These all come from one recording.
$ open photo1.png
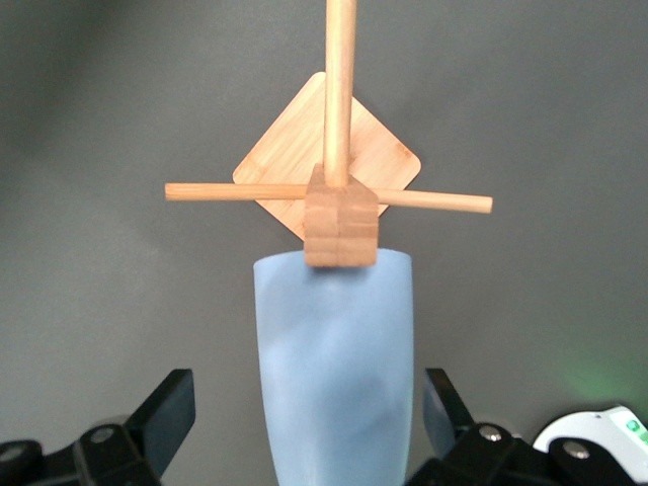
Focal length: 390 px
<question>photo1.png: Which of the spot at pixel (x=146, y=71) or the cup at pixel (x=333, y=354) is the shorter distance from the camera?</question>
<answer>the cup at pixel (x=333, y=354)</answer>
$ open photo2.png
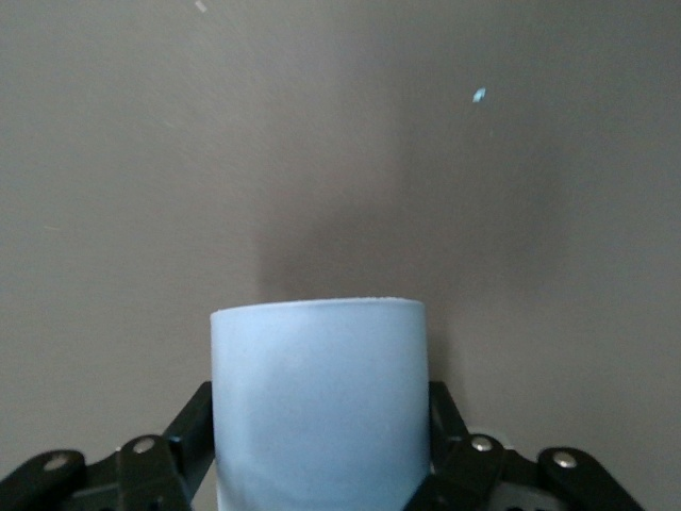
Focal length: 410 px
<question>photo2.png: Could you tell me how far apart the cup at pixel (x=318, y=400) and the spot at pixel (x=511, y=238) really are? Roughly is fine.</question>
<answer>146 mm</answer>
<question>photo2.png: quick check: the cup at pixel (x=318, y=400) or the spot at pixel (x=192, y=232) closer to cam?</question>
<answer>the cup at pixel (x=318, y=400)</answer>
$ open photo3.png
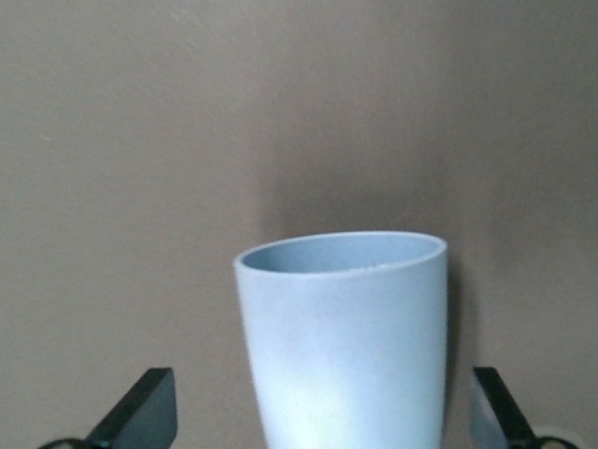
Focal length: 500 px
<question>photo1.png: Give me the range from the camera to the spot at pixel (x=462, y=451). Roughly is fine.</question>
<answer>98 mm</answer>
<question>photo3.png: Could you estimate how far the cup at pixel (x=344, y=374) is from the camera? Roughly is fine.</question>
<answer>158 mm</answer>
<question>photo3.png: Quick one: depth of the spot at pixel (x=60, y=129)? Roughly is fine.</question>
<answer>252 mm</answer>
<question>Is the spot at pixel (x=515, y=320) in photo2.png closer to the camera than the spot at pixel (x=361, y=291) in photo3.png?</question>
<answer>no</answer>
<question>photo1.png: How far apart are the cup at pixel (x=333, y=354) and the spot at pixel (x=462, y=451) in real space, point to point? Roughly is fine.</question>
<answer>59 mm</answer>
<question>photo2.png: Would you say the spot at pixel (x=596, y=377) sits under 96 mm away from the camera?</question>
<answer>no</answer>
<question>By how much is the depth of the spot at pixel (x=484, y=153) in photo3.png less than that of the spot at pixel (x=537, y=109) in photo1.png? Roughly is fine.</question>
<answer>231 mm</answer>
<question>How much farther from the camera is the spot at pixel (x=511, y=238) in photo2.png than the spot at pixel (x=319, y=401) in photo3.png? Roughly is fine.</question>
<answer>46 mm</answer>
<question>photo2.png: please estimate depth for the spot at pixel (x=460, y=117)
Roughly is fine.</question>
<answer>209 mm</answer>
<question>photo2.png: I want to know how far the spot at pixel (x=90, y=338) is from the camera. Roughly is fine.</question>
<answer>214 mm</answer>
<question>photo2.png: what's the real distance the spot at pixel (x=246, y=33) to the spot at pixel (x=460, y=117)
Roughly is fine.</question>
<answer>119 mm</answer>
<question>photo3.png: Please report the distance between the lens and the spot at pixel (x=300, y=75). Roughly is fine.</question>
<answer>231 mm</answer>
